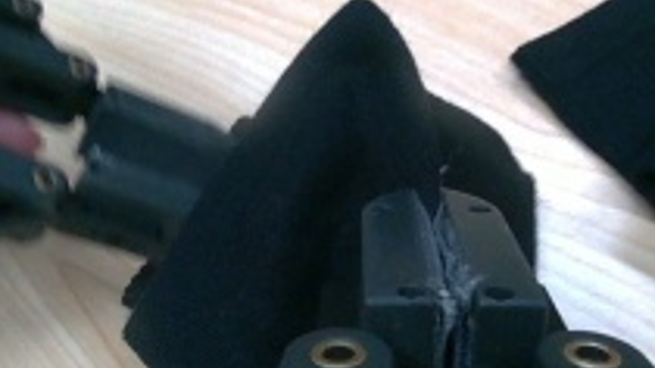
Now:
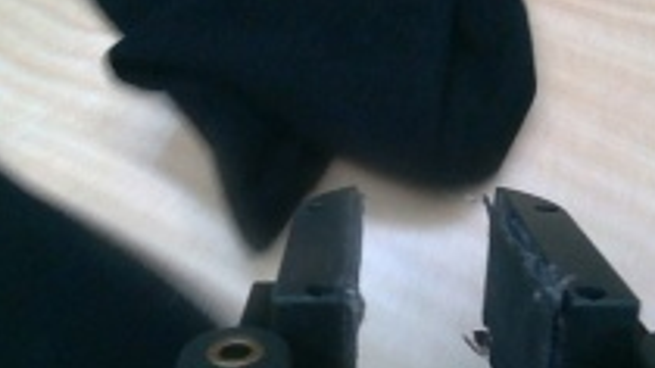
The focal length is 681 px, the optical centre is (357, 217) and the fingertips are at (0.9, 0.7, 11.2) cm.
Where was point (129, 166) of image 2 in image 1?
[620, 268]
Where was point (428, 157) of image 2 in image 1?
out of view
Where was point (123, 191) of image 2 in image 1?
[621, 292]
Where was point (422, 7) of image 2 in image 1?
out of view
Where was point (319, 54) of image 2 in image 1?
out of view
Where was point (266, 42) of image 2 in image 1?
out of view
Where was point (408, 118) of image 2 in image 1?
out of view
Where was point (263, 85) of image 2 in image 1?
out of view
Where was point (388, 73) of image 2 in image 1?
out of view
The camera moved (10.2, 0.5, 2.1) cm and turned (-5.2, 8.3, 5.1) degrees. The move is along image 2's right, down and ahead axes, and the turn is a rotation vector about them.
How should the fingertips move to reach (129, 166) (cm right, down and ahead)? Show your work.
Match in image 1: (620, 268)
Lens distortion: small
Without the rotation = (620, 268) rotated by (5.2, -8.3, -5.1) degrees = (512, 187)
Disparity in x = 512 - 129 = 383 px
Pixels from centre = 512 - 357 = 155 px
Depth = (focal length * move right - pixels from centre * move ahead) / disparity = (681 * 10.2 - 155 * 2.1) / 383 = (6946.2 - 325.5) / 383 = 6620.7 / 383 = 17.3 cm
Right of the camera = (x - centre x) * depth / focal length = (129 - 357) * 17.3 / 681 = -5.8 cm
Down from the camera = (y - centre y) * depth / focal length = (166 - 217) * 17.3 / 681 = -1.3 cm
From the fingertips = (right, down, depth) - fingertips = (-5.8, -1.3, 17.3) - (0.9, 0.7, 11.2) = (-6.7, -2.0, 6.1) cm
Between the fingers? no
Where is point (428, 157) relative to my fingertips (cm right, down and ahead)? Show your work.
Match in image 1: out of view, so can't triangulate
Depth by eye ~ 15.9 cm
Right of the camera = (x - centre x) * depth / focal length = (428 - 357) * 15.9 / 681 = 1.7 cm
Down from the camera = (y - centre y) * depth / focal length = (157 - 217) * 15.9 / 681 = -1.4 cm
From the fingertips = (right, down, depth) - fingertips = (1.7, -1.4, 15.9) - (0.9, 0.7, 11.2) = (0.8, -2.1, 4.7) cm
Between the fingers? no
